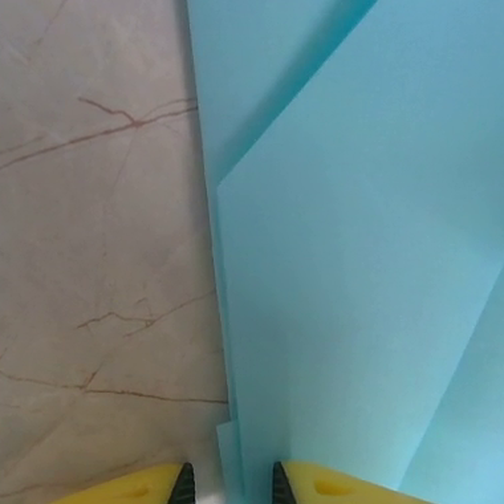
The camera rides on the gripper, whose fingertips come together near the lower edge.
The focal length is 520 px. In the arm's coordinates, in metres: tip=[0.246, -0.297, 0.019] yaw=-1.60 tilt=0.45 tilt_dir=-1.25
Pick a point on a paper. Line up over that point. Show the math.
Paper: at (427, 208)
Where the gripper would land: (224, 477)
Offset right in the image ≈ 0.039 m
Offset up in the image ≈ 0.047 m
Image right, in the arm's axes = (cos(yaw), sin(yaw)) = (cos(-1.60), sin(-1.60)) = (-0.029, -1.000)
Image up, in the arm's axes = (-sin(yaw), cos(yaw)) = (1.000, -0.029)
Move = offset right × image right + offset up × image up = 0.039 × (-0.029, -1.000) + 0.047 × (1.000, -0.029) = (0.046, -0.040) m
Goal = tip + move = (0.246, -0.297) + (0.046, -0.040) = (0.292, -0.337) m
Distance to move = √(0.046² + (-0.040)²) = 0.061 m
Lined up to begin with (within 0.02 m)? 0.061 ≥ 0.02, so no
